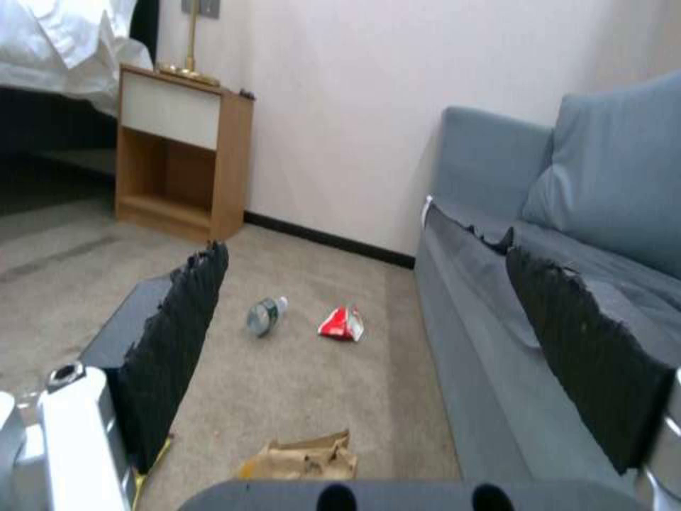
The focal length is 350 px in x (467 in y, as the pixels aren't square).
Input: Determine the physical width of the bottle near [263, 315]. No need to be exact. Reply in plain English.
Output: Looks like 67 millimetres.
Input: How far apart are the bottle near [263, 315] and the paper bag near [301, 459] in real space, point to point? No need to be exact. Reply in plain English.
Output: Roughly 388 millimetres in a straight line.
